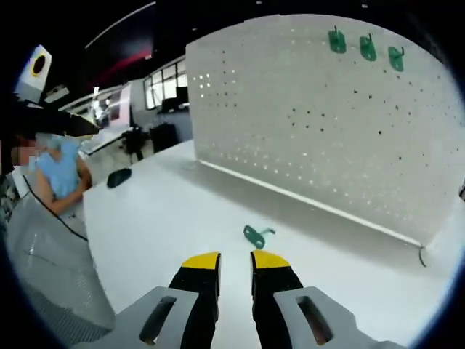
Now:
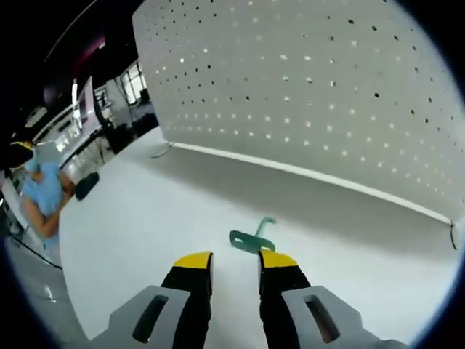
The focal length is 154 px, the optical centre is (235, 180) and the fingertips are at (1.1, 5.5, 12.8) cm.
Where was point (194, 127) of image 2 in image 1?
[224, 154]
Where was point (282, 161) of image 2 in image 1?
[287, 190]
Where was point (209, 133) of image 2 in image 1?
[233, 160]
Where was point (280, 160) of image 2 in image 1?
[286, 188]
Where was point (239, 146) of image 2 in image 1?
[256, 174]
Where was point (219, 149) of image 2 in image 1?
[241, 173]
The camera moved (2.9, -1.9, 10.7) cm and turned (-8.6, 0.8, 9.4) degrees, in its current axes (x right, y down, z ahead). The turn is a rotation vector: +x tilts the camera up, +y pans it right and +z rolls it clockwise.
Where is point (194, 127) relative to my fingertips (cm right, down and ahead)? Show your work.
Same point in image 1: (224, 154)
Lens distortion: too large to triangulate
Depth: about 26.4 cm
Right of the camera: about -7.5 cm
Down from the camera: about -9.6 cm
From the fingertips = (right, down, depth) - fingertips = (-7.5, -9.6, 26.4) - (1.1, 5.5, 12.8) = (-8.6, -15.1, 13.6) cm
Would the fingertips close on that exact spot? no
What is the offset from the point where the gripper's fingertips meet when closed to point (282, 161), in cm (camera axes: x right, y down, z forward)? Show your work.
Same point in image 1: (287, 190)
Lens distortion: small
Corrected for the turn = (287, 190) rotated by (8.6, -0.8, -9.4) degrees = (284, 158)
Parallax in y = 158 - 161 = -3 px, too small to triangulate
Depth: about 21.1 cm
Right of the camera: about 6.8 cm
Down from the camera: about -2.6 cm
From the fingertips = (right, down, depth) - fingertips = (6.8, -2.6, 21.1) - (1.1, 5.5, 12.8) = (5.7, -8.1, 8.3) cm
Would the fingertips close on that exact spot? no
